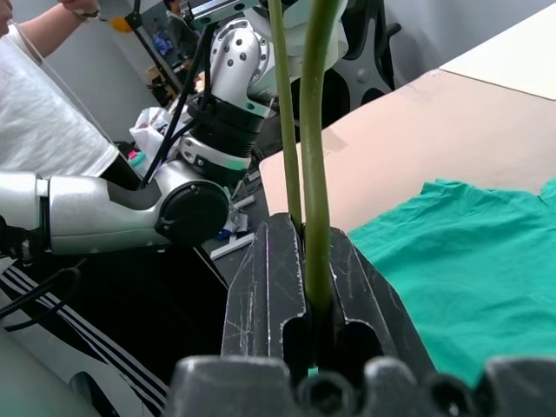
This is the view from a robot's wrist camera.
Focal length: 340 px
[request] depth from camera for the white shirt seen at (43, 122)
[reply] 66.3 cm.
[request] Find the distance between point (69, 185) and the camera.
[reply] 28.2 cm.
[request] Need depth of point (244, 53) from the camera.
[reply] 27.1 cm.
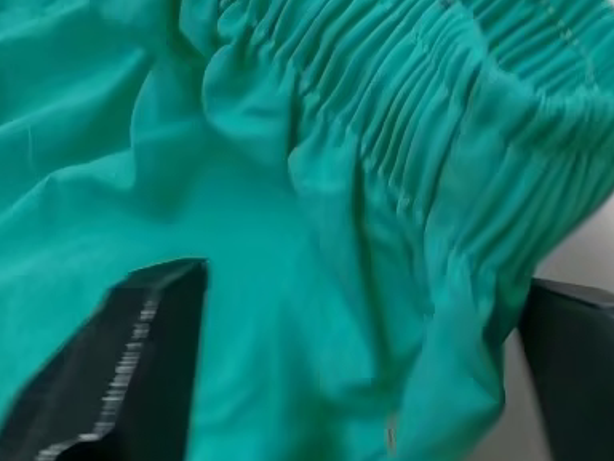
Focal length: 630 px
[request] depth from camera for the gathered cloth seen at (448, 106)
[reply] 9.0 cm.
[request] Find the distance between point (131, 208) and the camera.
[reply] 18.0 cm.
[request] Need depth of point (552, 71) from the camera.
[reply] 9.4 cm.
